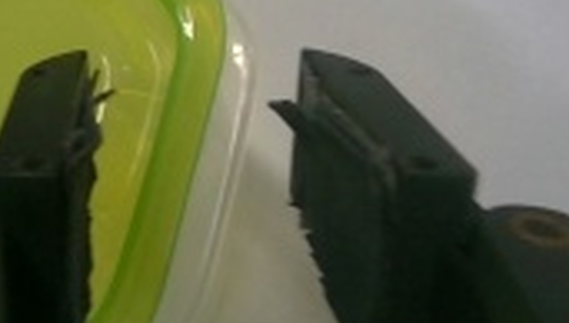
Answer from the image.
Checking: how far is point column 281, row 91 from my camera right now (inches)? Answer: about 6.7 in
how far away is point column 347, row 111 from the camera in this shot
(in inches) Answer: about 3.6 in
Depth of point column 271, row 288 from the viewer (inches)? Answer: about 6.2 in
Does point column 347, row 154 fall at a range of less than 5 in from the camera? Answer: yes
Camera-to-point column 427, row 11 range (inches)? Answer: about 6.6 in
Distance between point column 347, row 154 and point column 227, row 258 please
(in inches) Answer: about 3.1 in
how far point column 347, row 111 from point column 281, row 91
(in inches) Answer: about 3.2 in
